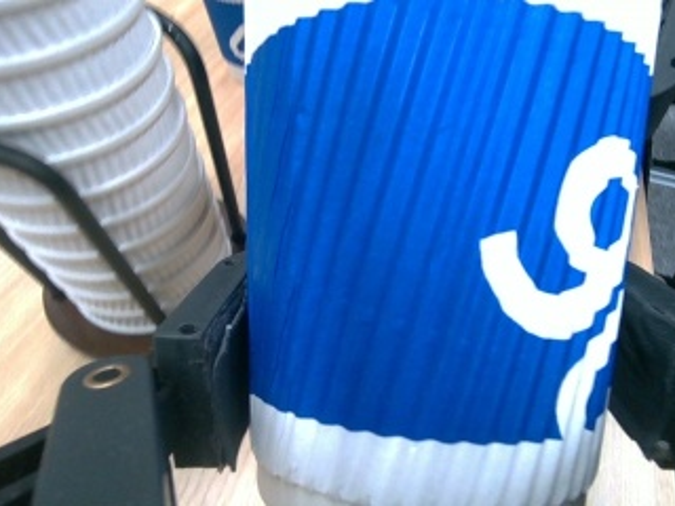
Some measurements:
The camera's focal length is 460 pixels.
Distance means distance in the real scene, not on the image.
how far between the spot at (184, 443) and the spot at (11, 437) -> 18.8 cm.
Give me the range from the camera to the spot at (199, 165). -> 19.8 cm.
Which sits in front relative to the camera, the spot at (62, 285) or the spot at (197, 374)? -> The spot at (197, 374).
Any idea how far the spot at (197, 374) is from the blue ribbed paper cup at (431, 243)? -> 4.0 cm.
